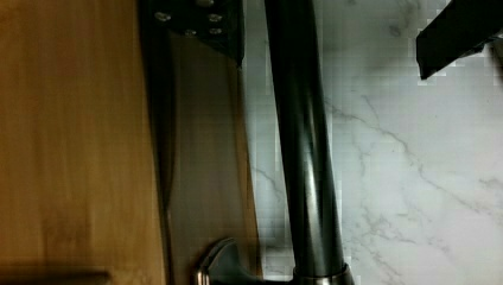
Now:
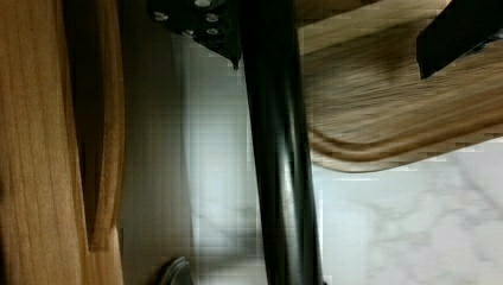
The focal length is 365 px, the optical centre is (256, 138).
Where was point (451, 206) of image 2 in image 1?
out of view
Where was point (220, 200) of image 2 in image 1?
[458, 171]
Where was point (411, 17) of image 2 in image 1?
out of view
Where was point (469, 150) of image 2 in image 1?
out of view
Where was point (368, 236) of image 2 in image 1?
out of view
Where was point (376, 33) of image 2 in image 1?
out of view
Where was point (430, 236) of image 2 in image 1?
out of view
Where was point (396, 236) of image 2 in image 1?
out of view
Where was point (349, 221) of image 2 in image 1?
out of view
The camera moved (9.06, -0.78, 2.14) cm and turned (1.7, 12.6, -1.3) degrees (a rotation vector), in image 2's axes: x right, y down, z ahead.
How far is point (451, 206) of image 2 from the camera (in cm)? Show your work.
Match in image 1: out of view, so can't triangulate
Depth by eye ≈ 21.3 cm
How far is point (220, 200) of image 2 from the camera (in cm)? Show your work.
Match in image 1: (458, 171)
Lens distortion: small
With the camera's turn undone = (458, 171) rotated by (-1.7, -12.6, 1.3) degrees = (363, 182)
Shift in x = 363 - 220 = 143 px
Pixels from centre = 363 - 256 = 107 px
Depth = (focal length × move right - pixels from centre × move ahead) / shift = (365 × 9.06 - 107 × 2.14) / 143 = (3306.9 - 228.98) / 143 = 3077.92 / 143 = 21.5 cm
